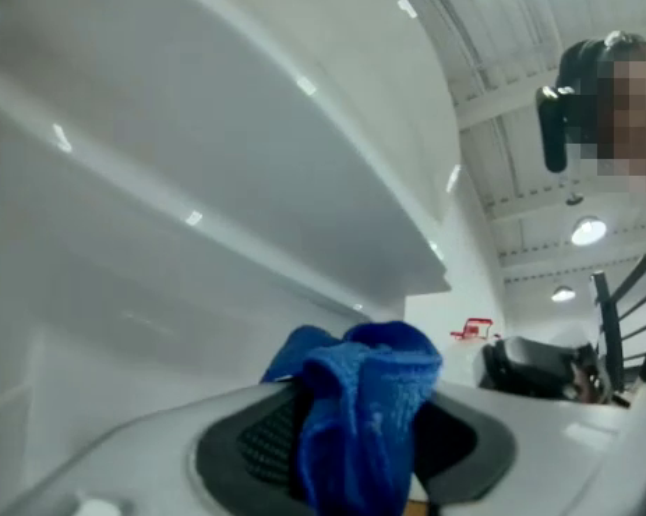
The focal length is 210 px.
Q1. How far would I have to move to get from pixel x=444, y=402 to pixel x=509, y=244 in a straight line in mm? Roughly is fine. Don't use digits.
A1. five thousand one hundred sixty-nine millimetres

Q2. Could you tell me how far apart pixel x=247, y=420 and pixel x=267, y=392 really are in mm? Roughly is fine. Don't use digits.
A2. twenty-two millimetres

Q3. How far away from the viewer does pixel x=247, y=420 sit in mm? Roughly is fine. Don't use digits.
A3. sixty millimetres

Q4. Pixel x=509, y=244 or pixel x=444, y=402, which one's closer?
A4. pixel x=444, y=402

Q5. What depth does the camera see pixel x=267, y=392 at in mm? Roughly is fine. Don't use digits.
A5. eighty-two millimetres

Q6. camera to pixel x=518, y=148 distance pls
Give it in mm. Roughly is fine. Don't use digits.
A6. two thousand one hundred ten millimetres

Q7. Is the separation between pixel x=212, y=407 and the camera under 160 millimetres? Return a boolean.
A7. true

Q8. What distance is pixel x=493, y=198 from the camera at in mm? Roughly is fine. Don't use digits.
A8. two thousand nine hundred forty-four millimetres

